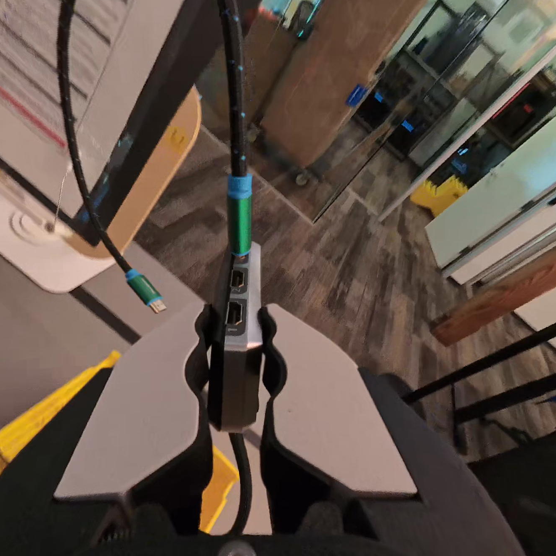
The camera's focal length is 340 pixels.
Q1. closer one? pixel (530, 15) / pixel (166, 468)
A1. Pixel (166, 468)

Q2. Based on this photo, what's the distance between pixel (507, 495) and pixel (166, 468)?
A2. 119.4cm

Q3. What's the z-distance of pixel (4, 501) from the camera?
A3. 5.1cm

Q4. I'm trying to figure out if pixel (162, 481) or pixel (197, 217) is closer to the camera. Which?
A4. Pixel (162, 481)

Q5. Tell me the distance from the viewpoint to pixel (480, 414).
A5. 216.0cm

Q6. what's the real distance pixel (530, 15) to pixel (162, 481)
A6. 625.6cm

